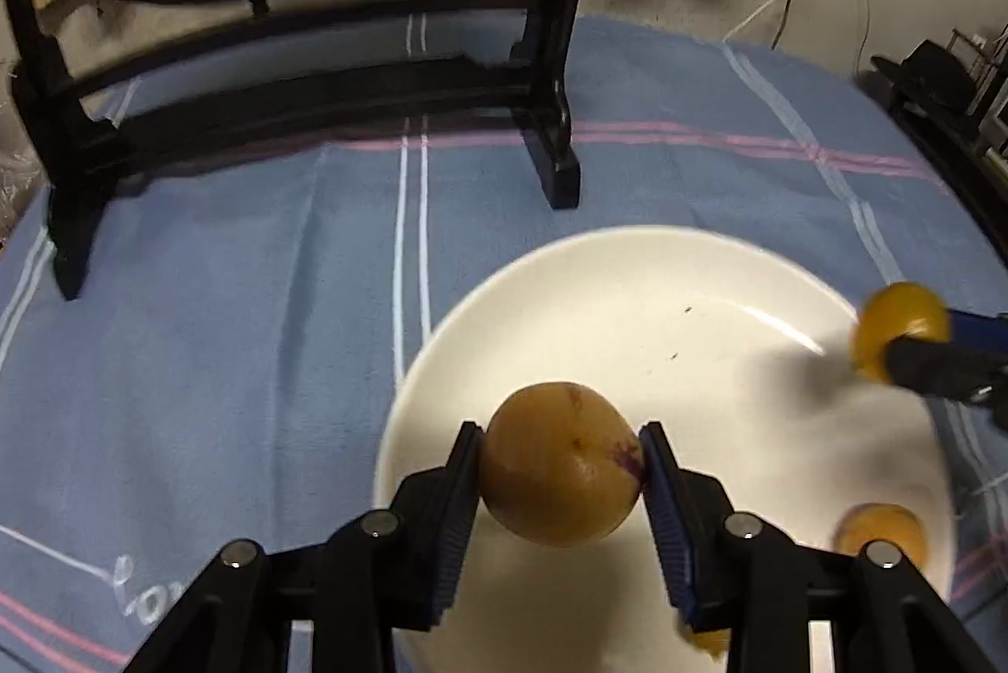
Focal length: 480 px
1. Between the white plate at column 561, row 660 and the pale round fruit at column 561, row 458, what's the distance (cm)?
Estimated: 10.1 cm.
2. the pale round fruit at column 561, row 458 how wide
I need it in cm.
3.7 cm
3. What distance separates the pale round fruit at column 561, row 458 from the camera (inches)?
Estimated at 3.9 in.
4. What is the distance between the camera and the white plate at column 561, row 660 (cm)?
13.8 cm from the camera.
